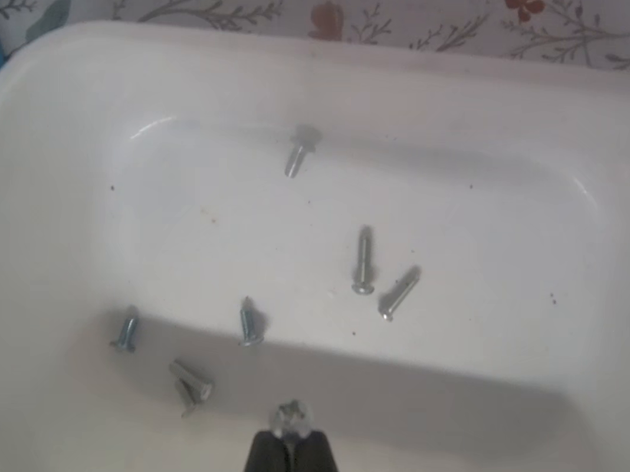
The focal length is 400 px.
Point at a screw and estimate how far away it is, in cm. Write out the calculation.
Pixel: (394, 298)
Edges: (383, 316), (415, 266)
Apparent span = sqrt((415 - 383)**2 + (316 - 266)**2) = 59 px
Physical span ~ 2.5 cm
Distance = focal length * physical span / apparent span = 400 * 2.5 / 59 = 16.9 cm
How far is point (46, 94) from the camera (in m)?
0.130
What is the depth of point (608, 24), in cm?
16.2
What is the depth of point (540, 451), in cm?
17.8
